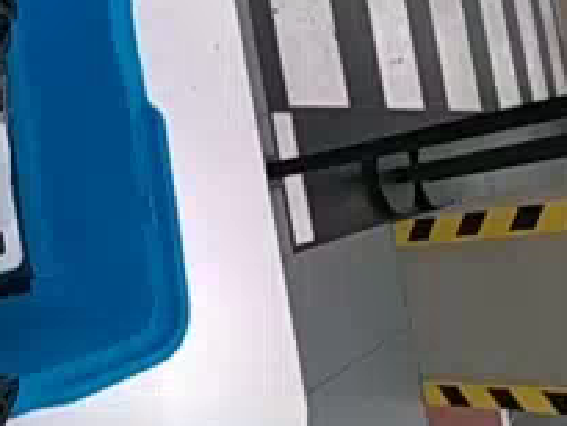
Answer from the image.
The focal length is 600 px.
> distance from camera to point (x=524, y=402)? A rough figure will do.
Roughly 2.18 meters from the viewpoint.
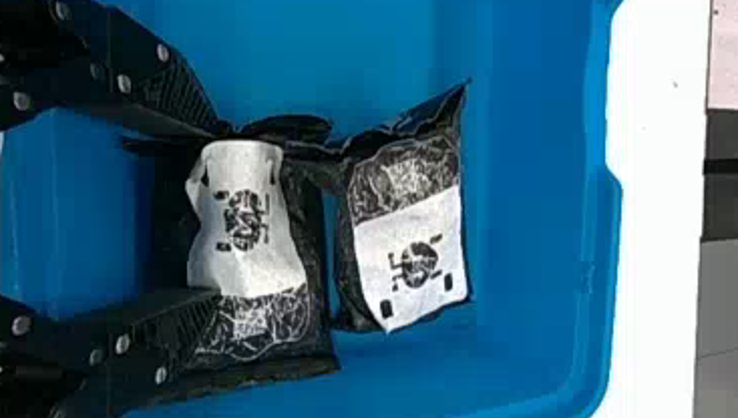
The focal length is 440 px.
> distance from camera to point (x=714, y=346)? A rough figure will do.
Roughly 1.57 meters from the viewpoint.
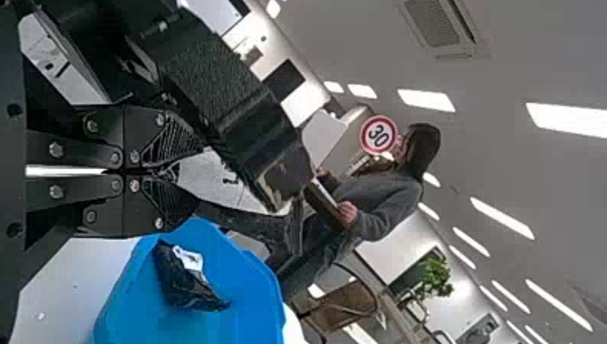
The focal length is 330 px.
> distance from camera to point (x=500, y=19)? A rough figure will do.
Roughly 2.51 meters from the viewpoint.
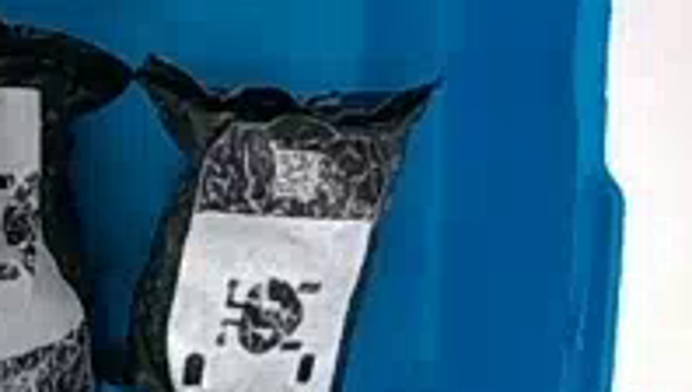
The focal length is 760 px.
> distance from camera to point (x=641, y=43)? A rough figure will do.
Roughly 0.35 meters from the viewpoint.
